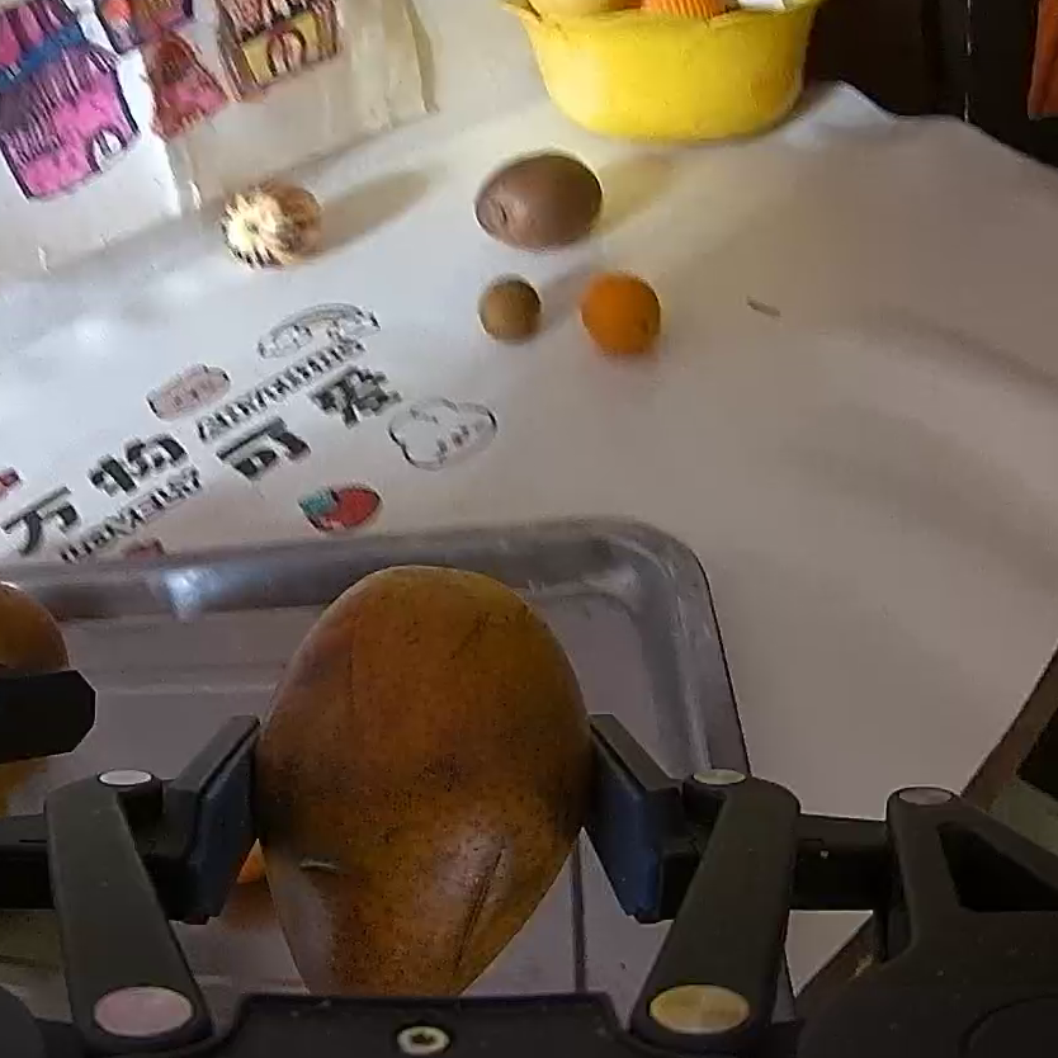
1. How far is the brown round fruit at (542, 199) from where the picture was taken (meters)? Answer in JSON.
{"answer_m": 0.448}
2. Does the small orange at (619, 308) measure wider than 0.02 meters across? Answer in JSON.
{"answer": true}
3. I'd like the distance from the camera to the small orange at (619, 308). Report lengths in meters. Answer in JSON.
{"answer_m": 0.381}
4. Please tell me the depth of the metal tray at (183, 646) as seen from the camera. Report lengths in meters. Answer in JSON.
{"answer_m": 0.312}
